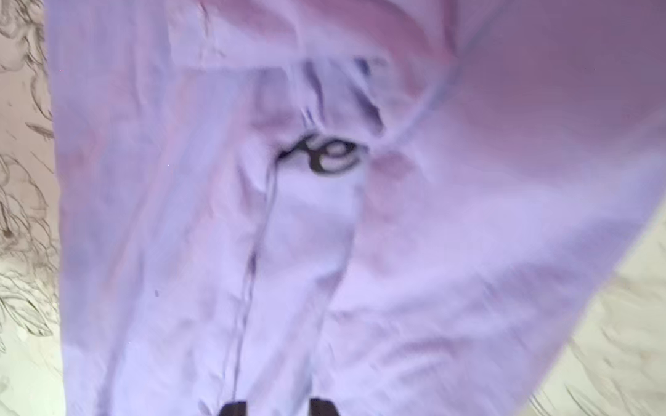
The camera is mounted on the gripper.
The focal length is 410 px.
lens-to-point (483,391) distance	0.197 meters
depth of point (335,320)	0.197 meters
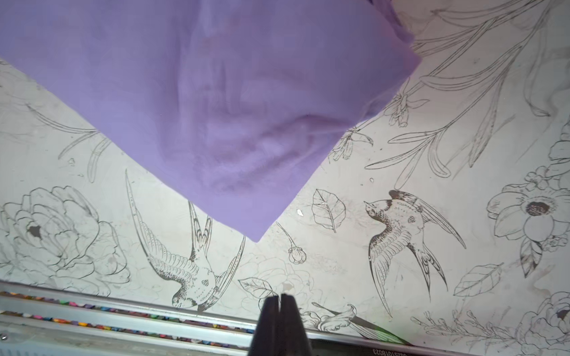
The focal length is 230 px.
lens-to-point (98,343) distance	0.280 meters
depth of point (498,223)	0.241 meters
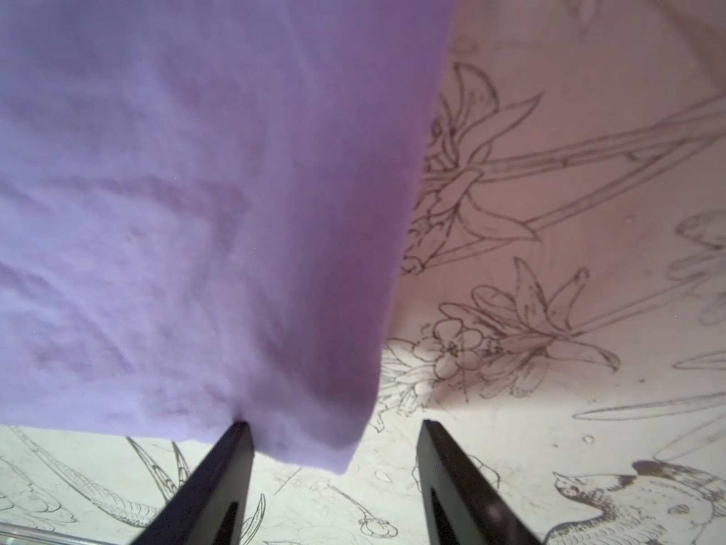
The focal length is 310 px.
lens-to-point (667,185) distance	0.068 meters
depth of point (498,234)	0.074 meters
